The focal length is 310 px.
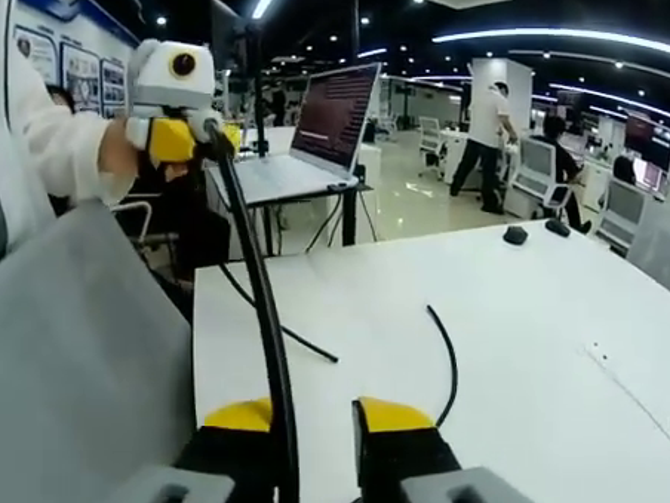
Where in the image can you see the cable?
[283,392]

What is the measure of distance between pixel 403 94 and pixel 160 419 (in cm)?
602.9

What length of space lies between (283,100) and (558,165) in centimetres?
394.1

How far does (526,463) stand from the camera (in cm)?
23.5

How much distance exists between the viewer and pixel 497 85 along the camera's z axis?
2992 millimetres

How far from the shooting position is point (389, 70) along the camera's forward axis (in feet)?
16.549

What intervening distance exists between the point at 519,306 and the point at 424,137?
4516 millimetres

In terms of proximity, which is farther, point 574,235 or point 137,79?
point 574,235

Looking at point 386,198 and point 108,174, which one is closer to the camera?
point 108,174

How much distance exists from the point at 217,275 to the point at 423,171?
4637 millimetres

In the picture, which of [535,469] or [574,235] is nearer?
[535,469]

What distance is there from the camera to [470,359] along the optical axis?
0.390m

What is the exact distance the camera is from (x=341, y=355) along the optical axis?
0.402 metres

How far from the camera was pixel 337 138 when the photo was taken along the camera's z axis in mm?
647

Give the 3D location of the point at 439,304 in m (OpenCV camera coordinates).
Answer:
(0.179, 0.090, 0.507)

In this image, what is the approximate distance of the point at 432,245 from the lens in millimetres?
715

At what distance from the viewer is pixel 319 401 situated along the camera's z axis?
0.330 metres

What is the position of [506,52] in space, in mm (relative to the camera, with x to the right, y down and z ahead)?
(3328, -3839, 4442)
